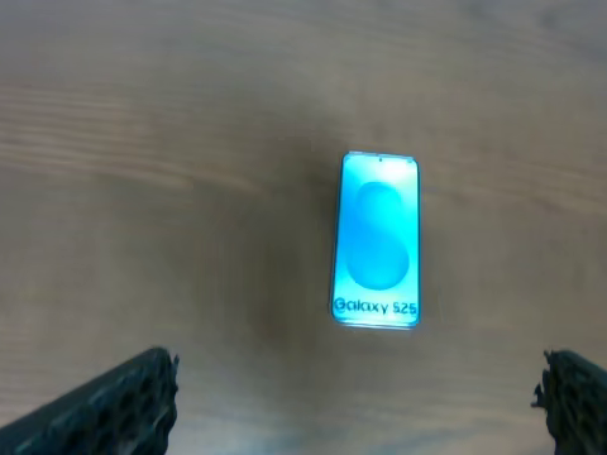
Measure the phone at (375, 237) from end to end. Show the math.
Real size ≈ 14.8 cm
Opposite edges: (375, 154), (375, 326)
Apparent size = 326 − 154 = 172 px
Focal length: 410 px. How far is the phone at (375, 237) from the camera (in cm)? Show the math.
Depth = focal length × real size / apparent size = 410 × 14.8 / 172 = 35.3 cm
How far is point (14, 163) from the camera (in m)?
0.325
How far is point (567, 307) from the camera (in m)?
0.345
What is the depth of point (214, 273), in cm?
31.5
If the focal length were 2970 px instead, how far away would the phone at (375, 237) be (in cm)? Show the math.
Depth = focal length × real size / apparent size = 2970 × 14.8 / 172 = 255.6 cm
